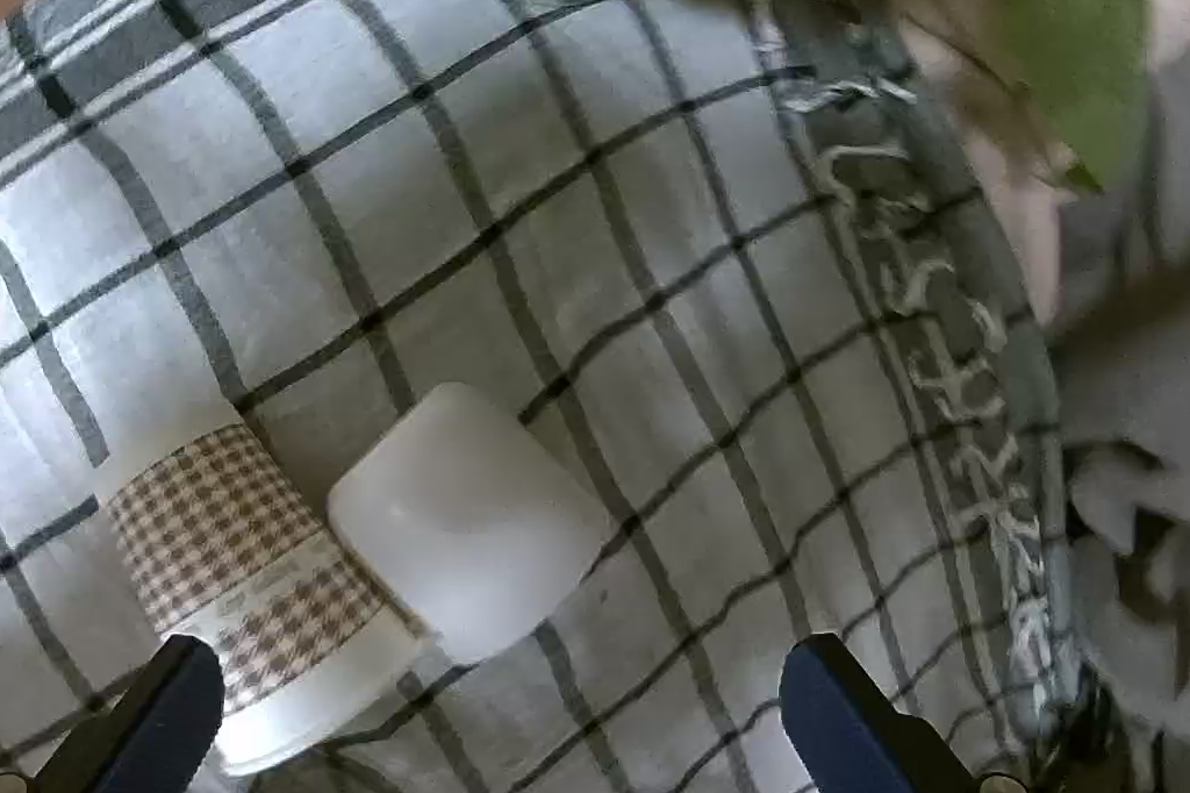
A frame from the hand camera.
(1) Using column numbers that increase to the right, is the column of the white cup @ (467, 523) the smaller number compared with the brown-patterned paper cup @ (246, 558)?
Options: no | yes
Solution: no
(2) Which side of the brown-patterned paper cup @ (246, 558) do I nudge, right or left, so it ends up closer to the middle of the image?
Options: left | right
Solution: left
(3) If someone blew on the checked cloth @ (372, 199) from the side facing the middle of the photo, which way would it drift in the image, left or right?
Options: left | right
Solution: left
